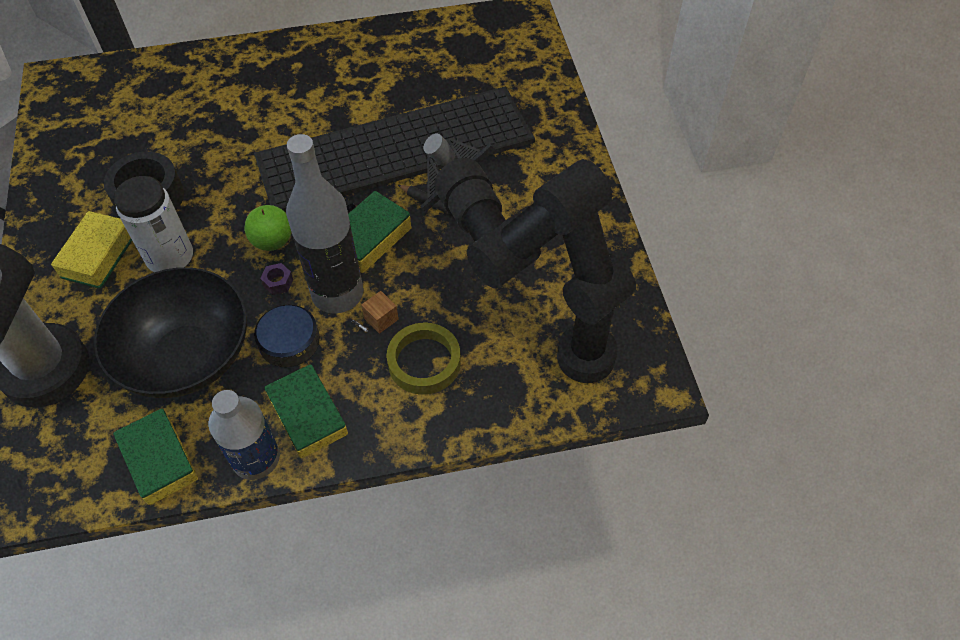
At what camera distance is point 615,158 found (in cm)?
228.1

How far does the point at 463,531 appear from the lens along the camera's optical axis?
1736mm

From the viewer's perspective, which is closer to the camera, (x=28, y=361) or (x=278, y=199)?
(x=28, y=361)

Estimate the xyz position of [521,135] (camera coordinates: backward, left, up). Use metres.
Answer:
(-1.402, -0.067, 0.298)

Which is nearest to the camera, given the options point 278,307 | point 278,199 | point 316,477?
point 316,477

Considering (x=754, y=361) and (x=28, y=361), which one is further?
(x=754, y=361)

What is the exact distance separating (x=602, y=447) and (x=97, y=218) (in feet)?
3.531

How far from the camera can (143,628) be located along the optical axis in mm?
1638

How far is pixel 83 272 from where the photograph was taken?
1236 millimetres

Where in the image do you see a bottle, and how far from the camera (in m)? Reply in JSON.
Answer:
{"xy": [322, 233], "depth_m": 1.086}

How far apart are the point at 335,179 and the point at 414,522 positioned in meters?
0.747

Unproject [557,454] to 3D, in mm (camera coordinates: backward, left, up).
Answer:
(-1826, -163, -283)

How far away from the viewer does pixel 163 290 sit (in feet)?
3.997

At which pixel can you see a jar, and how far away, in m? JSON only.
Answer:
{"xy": [153, 223], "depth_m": 1.179}

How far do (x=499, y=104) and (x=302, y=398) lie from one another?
617mm

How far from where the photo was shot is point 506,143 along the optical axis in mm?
1396

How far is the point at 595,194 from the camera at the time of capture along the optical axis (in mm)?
957

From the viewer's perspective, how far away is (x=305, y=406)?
112.3cm

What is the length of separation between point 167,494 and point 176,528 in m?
0.722
